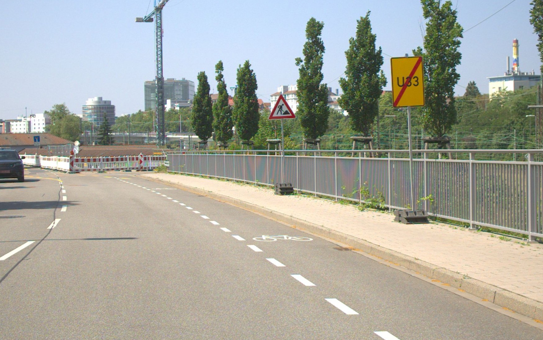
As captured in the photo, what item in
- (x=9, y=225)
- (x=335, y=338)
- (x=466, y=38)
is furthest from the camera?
(x=466, y=38)

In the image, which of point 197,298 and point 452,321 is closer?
point 452,321

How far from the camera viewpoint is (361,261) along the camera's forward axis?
47.6ft

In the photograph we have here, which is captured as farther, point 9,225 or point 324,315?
point 9,225

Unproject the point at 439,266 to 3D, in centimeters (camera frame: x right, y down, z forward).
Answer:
(202, 115, 1284)

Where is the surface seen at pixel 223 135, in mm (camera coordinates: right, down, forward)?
(-2982, -2090, 66052)

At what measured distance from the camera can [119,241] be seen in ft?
57.4

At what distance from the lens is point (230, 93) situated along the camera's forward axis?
192 ft

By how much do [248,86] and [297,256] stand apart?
122 feet

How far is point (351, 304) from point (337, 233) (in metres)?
7.99

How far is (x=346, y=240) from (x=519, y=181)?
10.2 feet

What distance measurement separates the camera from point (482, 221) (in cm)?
1749

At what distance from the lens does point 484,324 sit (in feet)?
30.7

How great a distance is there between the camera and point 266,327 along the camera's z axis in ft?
29.7

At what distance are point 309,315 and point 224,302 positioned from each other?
1.09 m

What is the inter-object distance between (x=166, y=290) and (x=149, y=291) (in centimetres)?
20

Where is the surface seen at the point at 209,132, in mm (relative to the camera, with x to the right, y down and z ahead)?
(-3826, -2277, 65590)

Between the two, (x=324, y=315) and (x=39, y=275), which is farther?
(x=39, y=275)

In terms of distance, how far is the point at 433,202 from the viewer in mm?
20140

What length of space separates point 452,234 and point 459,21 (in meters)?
7.89

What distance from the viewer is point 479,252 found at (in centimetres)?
1420

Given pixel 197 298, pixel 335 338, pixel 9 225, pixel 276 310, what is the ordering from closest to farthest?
pixel 335 338
pixel 276 310
pixel 197 298
pixel 9 225

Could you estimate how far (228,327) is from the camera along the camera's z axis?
9.11m
